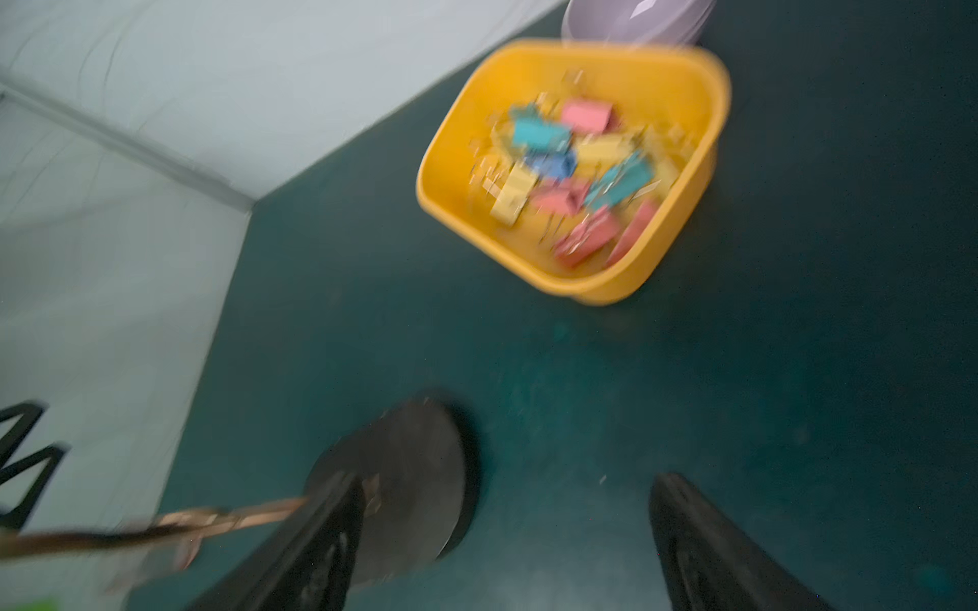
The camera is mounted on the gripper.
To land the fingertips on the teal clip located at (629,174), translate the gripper 10 cm right, 5 cm up and 22 cm forward.
